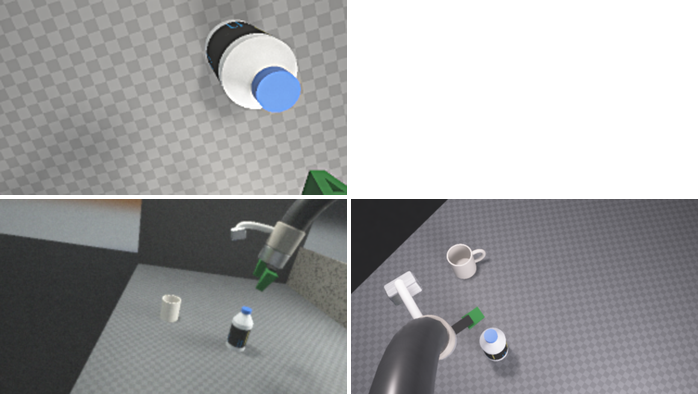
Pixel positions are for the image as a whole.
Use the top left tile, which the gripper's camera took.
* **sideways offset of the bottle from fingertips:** Right 2.9 in.
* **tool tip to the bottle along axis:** 5.2 in.
